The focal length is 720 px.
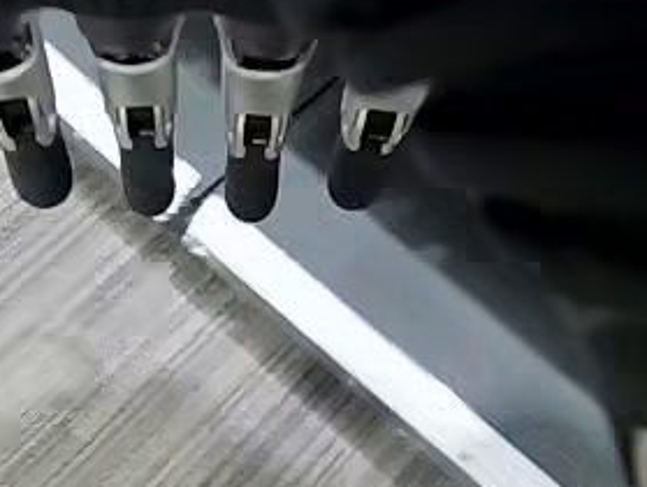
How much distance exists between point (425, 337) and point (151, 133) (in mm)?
368

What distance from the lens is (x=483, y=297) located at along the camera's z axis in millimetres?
547

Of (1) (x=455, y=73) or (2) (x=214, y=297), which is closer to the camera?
(1) (x=455, y=73)

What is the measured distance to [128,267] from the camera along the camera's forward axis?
0.667 meters

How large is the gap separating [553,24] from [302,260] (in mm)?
477

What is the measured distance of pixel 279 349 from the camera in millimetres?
655

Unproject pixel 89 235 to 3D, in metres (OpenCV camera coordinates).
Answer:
(-0.223, -0.008, 0.675)

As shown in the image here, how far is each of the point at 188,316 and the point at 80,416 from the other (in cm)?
13.2

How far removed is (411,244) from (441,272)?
1.20 inches

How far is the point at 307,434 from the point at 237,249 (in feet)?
0.638

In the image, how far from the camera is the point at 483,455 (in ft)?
1.626

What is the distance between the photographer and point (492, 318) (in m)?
0.541

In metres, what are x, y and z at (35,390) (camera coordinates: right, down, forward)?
(-0.252, 0.127, 0.601)

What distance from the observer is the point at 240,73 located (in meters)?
0.150

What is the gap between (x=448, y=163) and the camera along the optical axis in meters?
0.067

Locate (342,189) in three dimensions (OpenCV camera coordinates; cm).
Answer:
(0.4, -1.5, 20.2)

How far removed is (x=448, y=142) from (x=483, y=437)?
1.531 feet

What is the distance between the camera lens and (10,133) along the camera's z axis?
0.164 metres

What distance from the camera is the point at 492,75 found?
6.0cm
